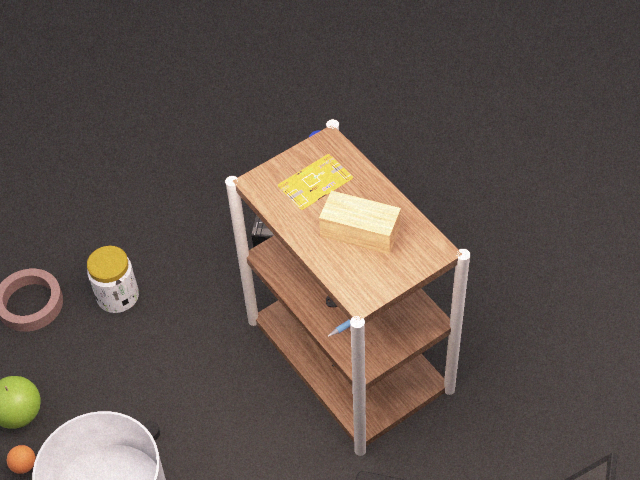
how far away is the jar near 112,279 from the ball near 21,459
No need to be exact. around 0.3 meters
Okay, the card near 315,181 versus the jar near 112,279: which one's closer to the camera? the card
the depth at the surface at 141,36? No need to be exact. around 2.2 meters
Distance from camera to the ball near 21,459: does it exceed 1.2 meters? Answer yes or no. yes
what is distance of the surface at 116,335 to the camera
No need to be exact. around 1.8 meters
